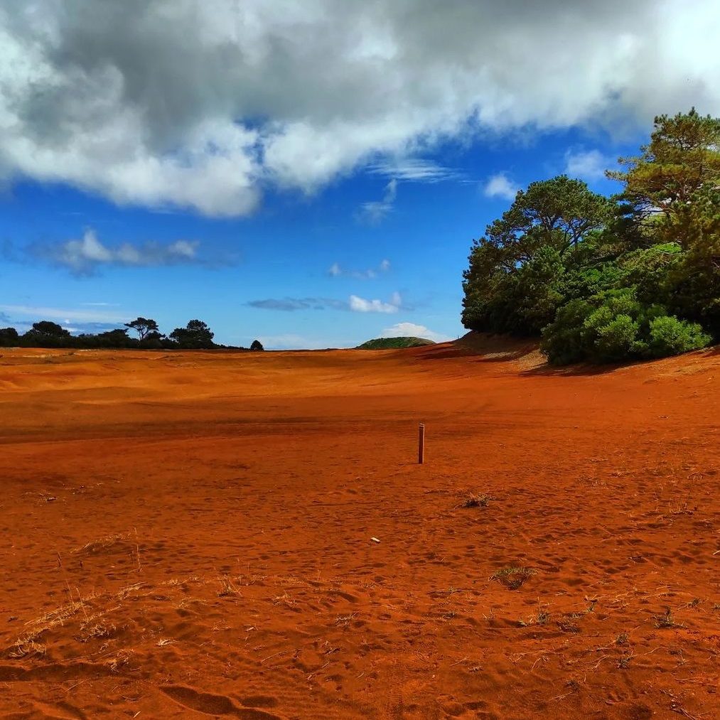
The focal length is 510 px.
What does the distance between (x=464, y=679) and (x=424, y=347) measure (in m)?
63.1

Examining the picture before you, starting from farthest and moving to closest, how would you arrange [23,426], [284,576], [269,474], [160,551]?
[23,426] → [269,474] → [160,551] → [284,576]

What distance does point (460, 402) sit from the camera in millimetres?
18516

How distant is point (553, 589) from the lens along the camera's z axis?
16.0 feet

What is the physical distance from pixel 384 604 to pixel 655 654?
2.19 m

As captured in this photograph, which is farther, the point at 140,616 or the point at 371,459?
the point at 371,459

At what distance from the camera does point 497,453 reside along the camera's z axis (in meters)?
10.8

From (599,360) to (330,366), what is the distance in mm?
26564

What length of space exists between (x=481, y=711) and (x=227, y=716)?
61.8 inches

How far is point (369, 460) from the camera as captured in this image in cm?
1105

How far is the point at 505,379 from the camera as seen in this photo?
25219 mm

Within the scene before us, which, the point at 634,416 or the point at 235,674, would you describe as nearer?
the point at 235,674

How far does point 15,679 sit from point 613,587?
16.6 ft

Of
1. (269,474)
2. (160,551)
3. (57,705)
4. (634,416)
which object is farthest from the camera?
(634,416)

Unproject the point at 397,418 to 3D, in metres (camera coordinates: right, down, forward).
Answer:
(1.20, 1.86, 16.19)

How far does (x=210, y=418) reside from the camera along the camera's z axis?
720 inches

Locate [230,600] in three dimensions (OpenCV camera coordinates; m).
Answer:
(-1.23, 2.29, 4.84)

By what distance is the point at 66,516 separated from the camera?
8.52m

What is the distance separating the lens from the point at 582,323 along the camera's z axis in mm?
27094

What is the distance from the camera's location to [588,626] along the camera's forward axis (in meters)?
3.90

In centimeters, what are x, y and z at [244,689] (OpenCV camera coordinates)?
(-79, 223, 345)

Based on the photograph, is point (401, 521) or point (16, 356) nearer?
point (401, 521)

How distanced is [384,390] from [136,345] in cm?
5266
